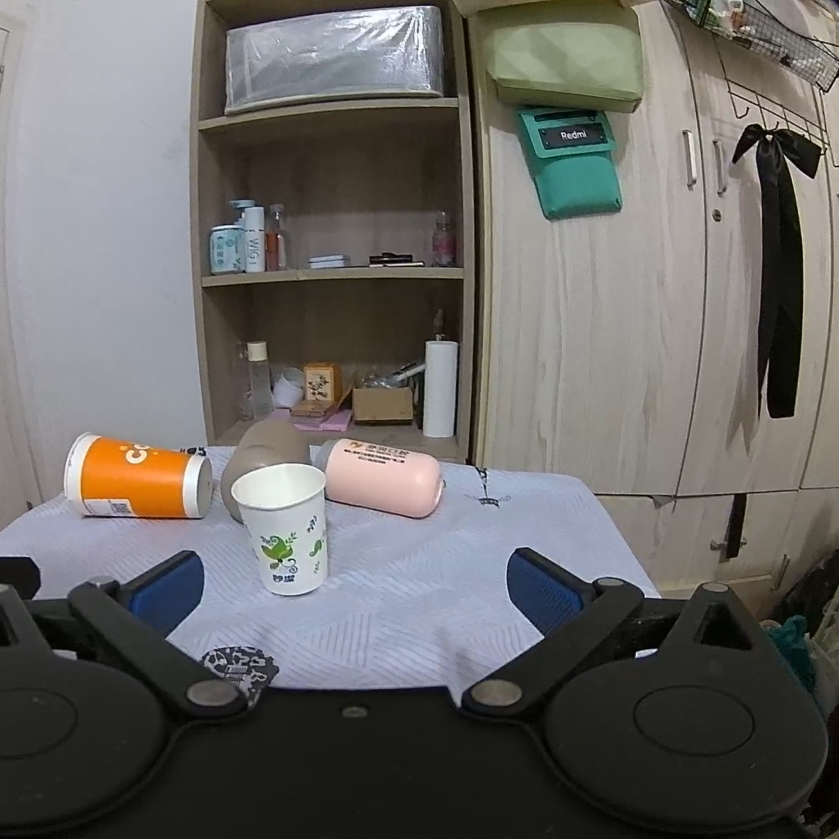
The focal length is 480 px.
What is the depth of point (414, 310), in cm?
105.3
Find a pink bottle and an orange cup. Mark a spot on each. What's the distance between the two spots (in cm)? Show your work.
Pink bottle: pixel (370, 476), depth ≈ 44.7 cm
Orange cup: pixel (108, 476), depth ≈ 41.8 cm
Difference across the image ≈ 25.1 cm
Depth difference = 44.7 − 41.8 = 2.9 cm
Straight-line distance = √(difference across the image² + depth difference²) = √(25.1² + 2.9²) = 25.3 cm
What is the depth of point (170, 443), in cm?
136.5
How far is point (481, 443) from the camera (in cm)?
78.8
